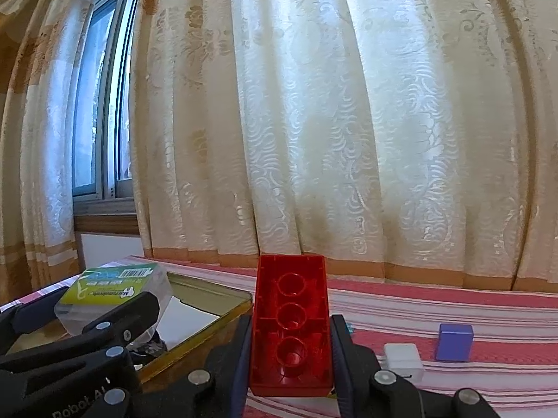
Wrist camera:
depth of the red hollow building brick at (291,324): 12 centimetres
the red hollow building brick at (291,324) grasp width: 3 centimetres
